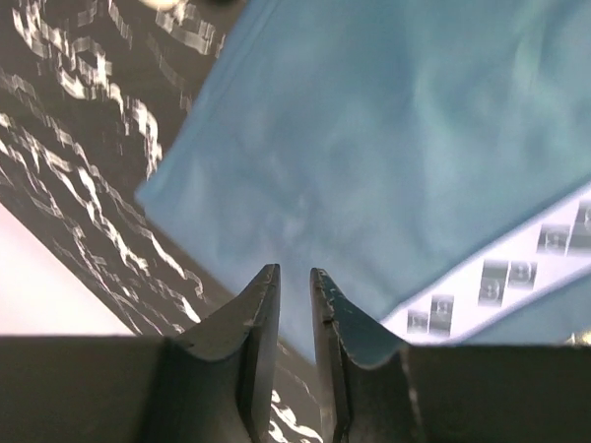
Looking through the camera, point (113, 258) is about 41cm away.
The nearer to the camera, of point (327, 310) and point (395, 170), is point (327, 310).
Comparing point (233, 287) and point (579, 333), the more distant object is point (233, 287).
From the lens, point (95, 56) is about 30cm away.
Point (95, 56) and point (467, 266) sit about 32cm from each other.
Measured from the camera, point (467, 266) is 26cm away.
